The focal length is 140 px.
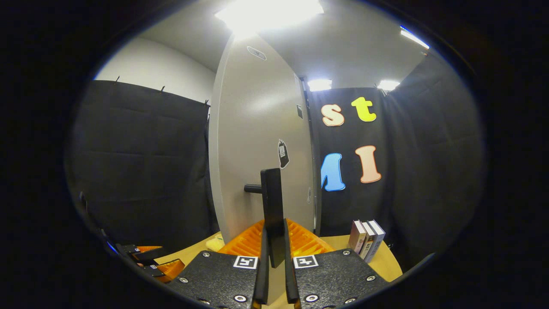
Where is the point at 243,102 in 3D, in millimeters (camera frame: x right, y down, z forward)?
(-39, -77, 153)

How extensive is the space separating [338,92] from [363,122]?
393 millimetres

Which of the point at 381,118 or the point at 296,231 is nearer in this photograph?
the point at 296,231

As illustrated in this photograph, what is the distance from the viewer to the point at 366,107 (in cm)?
88.3

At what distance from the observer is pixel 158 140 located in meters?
0.709

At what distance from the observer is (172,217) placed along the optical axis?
2.351ft

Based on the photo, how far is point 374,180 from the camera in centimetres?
76.6

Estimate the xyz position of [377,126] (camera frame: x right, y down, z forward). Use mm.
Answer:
(792, -272, 823)

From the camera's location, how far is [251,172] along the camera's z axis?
15.7 centimetres

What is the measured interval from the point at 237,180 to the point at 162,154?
974 mm

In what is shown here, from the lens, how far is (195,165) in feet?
3.183

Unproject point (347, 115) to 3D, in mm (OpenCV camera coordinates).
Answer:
(576, -379, 935)

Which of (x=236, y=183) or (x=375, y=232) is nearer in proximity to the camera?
(x=236, y=183)

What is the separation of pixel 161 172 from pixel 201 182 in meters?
0.367

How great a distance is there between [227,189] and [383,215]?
3.616 feet

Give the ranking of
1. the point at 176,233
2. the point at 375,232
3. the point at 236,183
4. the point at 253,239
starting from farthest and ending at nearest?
the point at 176,233
the point at 375,232
the point at 236,183
the point at 253,239

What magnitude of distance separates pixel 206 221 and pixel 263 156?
1150 millimetres

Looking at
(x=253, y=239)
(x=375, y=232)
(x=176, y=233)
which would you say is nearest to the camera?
(x=253, y=239)

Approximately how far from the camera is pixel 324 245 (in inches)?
3.33

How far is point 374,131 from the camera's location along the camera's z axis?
828mm

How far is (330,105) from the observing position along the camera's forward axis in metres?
1.001

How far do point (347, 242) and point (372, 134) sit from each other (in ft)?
2.860

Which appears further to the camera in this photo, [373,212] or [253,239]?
[373,212]
